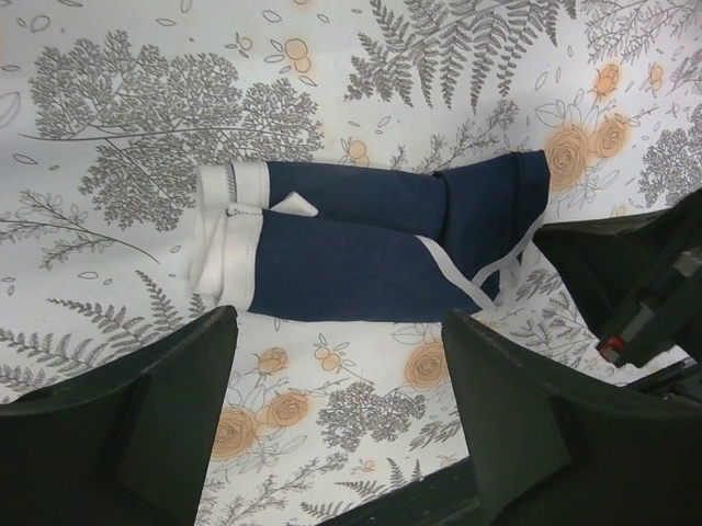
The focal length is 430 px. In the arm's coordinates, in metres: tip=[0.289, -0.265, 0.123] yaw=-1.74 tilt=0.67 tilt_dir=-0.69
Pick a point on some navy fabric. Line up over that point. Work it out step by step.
Navy fabric: at (403, 202)
Where the gripper would land: (282, 257)
Gap right in the image ≈ 0.071 m
Gap up in the image ≈ 0.024 m
Image right, in the arm's axes = (cos(yaw), sin(yaw)) = (cos(-1.74), sin(-1.74)) = (-0.168, -0.986)
Image up, in the arm's axes = (-sin(yaw), cos(yaw)) = (0.986, -0.168)
Move = gap right · image right + gap up · image up = 0.071 · (-0.168, -0.986) + 0.024 · (0.986, -0.168) = (0.012, -0.074) m
New position = tip + move = (0.289, -0.265) + (0.012, -0.074) = (0.301, -0.339) m
Length of the move = √(0.012² + (-0.074)²) = 0.075 m
Lined up before moving (within 0.02 m)? 0.075 ≥ 0.02, so no
